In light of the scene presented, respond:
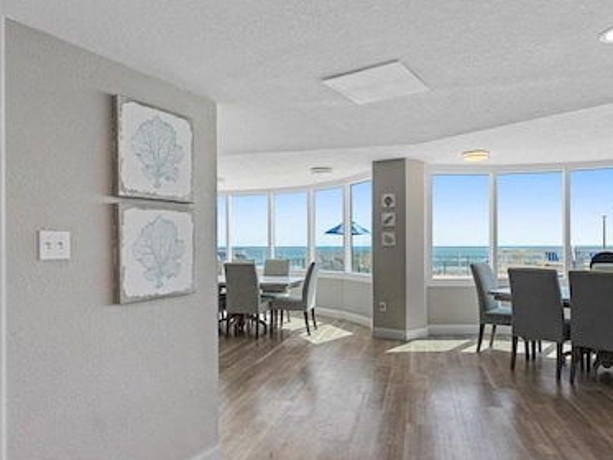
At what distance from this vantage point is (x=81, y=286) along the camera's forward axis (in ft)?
6.71

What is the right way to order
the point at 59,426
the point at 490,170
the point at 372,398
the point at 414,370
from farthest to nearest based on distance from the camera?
the point at 490,170
the point at 414,370
the point at 372,398
the point at 59,426

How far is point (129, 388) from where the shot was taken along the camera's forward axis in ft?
7.33

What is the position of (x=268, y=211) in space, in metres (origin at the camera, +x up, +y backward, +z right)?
(0.34, -9.45, -0.69)

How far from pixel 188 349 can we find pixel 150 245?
61 centimetres

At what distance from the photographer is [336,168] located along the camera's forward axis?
728 centimetres

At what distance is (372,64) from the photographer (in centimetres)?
230

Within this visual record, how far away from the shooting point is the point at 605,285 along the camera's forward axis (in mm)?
4140

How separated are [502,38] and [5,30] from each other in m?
1.84

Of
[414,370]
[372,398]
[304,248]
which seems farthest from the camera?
[304,248]

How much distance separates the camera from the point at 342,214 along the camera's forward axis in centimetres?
834

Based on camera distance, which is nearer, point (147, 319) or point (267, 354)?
point (147, 319)

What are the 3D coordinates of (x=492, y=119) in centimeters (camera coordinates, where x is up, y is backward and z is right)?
(70, -325, 119)

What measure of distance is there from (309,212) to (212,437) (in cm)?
641

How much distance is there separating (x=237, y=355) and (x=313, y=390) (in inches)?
61.0

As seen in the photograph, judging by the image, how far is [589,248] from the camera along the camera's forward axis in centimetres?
675

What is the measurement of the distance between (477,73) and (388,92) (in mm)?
444

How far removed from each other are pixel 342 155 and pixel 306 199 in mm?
2824

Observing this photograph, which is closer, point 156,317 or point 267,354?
point 156,317

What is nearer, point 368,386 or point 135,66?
point 135,66

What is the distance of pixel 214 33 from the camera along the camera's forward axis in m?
1.98

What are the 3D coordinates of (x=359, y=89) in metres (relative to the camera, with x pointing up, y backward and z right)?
(0.70, -2.58, 0.27)

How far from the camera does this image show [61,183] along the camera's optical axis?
200 centimetres
